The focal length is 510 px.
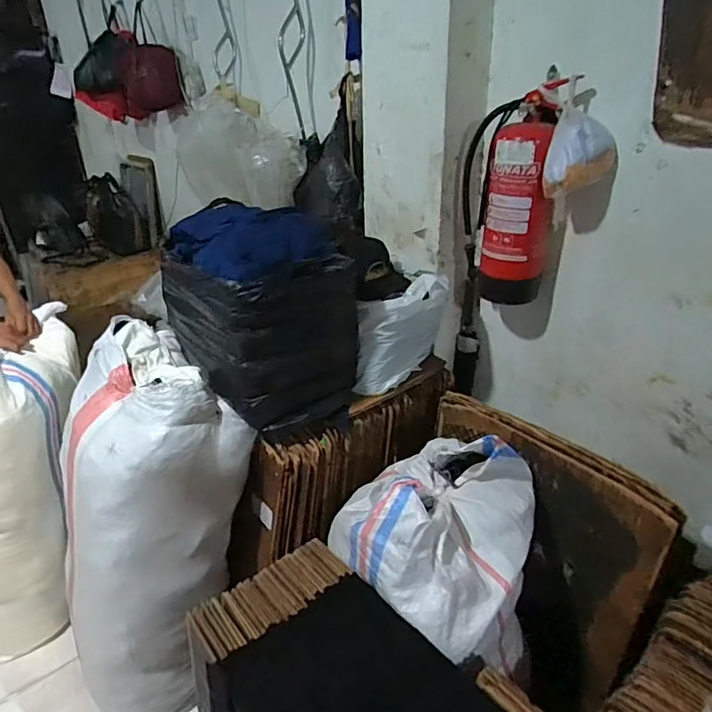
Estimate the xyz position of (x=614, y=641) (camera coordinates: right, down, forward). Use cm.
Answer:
(61.6, 67.8, 121.0)

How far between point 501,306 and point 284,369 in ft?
2.411

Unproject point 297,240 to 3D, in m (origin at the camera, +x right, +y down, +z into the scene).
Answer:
(-0.141, -0.280, 1.237)

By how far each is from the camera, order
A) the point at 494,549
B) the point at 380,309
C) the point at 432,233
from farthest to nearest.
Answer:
1. the point at 432,233
2. the point at 380,309
3. the point at 494,549

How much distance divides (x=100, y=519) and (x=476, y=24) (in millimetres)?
1468

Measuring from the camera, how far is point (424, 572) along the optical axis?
3.320 ft

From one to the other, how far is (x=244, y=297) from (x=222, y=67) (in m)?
1.740

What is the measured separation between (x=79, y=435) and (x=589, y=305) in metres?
1.370

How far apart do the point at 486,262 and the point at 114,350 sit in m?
1.020

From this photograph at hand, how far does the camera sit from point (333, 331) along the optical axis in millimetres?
1324

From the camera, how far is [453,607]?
99.4 centimetres

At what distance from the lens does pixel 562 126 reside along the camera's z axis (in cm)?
117.5

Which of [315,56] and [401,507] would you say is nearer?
[401,507]

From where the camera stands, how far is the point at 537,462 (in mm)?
1240

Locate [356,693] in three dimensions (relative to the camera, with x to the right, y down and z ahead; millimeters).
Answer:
(1, 606, 914)

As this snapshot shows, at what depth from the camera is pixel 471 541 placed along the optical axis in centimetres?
110.8

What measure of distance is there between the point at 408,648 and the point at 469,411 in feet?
1.928

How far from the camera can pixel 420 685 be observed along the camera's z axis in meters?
0.923

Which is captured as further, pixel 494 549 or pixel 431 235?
pixel 431 235

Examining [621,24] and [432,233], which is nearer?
[621,24]

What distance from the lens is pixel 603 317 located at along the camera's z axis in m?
1.300

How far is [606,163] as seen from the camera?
121.8 centimetres

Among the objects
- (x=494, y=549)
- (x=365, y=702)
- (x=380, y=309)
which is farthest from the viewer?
(x=380, y=309)
